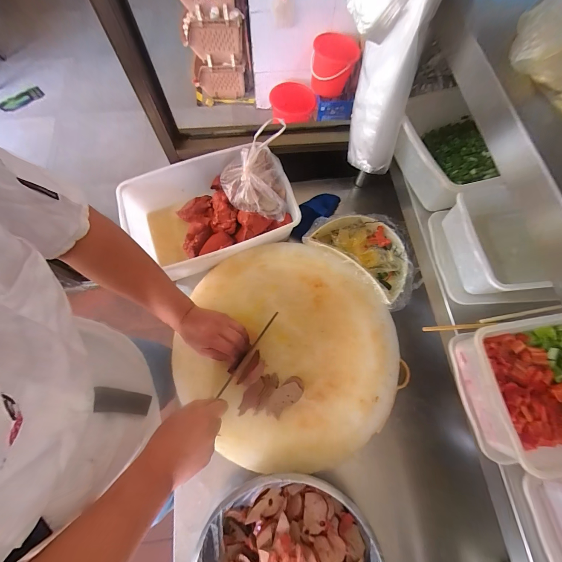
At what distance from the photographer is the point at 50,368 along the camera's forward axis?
27.5cm

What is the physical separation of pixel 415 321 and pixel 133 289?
618 mm

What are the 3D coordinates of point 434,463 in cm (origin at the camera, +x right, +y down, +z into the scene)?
(32.5, 38.6, 57.8)

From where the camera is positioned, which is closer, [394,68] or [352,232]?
[394,68]

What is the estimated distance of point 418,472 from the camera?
0.578 meters

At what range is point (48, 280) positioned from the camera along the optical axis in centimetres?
29.6

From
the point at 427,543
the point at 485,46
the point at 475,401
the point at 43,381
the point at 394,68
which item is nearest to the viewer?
the point at 43,381

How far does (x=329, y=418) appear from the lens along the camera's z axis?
1.748 feet

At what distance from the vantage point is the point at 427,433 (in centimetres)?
59.9

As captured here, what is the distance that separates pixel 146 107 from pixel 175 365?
0.545 meters

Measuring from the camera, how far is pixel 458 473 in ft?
1.846

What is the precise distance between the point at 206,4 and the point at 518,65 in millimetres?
1995

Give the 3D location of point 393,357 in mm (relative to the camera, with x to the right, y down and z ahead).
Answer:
(234, 160, 567)

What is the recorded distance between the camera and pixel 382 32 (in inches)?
18.42

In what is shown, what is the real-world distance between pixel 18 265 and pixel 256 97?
222.3cm

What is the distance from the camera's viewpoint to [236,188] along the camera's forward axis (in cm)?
66.5

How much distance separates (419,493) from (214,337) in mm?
530

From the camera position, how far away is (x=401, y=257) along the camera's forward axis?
648 millimetres

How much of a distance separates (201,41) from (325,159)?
170.4 cm

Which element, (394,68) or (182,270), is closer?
(394,68)

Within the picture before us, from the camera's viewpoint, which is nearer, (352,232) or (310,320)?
(310,320)

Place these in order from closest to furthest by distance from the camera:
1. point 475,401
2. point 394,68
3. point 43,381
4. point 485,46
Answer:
point 43,381 → point 475,401 → point 394,68 → point 485,46

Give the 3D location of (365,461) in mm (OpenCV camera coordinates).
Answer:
(183, 392, 593)
